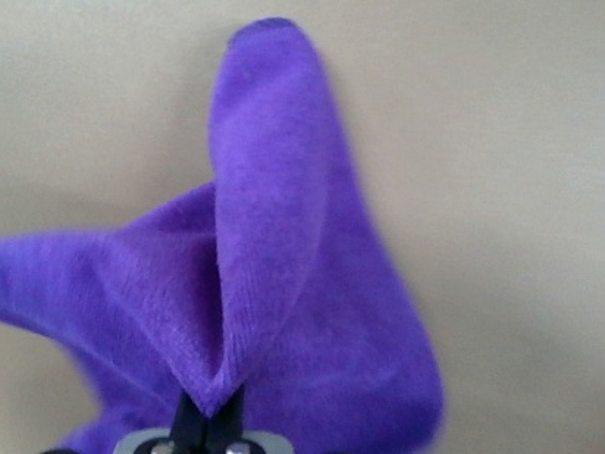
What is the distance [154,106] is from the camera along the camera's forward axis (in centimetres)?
21.5

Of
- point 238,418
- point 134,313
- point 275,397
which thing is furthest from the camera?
point 275,397

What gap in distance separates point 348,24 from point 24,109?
5.14 inches

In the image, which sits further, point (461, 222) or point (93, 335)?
point (461, 222)

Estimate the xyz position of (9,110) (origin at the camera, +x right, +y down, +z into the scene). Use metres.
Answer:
(-0.117, -0.046, 0.214)

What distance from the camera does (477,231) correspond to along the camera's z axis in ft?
0.740

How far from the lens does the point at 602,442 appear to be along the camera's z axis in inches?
9.56

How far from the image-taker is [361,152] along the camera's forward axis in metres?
0.219

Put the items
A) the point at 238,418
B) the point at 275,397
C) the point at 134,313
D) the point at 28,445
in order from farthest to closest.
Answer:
the point at 28,445 > the point at 275,397 > the point at 134,313 > the point at 238,418

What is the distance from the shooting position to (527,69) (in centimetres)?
21.4

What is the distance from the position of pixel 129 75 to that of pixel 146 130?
22 millimetres

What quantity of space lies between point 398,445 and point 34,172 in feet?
0.578

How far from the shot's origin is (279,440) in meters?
0.132

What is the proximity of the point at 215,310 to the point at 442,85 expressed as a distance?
12.3 centimetres

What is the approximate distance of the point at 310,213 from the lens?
17.2 cm

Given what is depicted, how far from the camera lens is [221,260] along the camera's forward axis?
15.5cm

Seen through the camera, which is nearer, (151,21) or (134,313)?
(134,313)

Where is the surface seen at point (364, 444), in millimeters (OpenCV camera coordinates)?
(21, 74, 200)

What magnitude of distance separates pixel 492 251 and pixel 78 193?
0.541 ft

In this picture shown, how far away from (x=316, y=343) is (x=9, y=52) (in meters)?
0.161

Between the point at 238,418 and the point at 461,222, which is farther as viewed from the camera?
the point at 461,222

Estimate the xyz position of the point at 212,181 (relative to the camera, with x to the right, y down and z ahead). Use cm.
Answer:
(-3.4, -1.7, 21.2)

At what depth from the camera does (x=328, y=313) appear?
0.203 meters
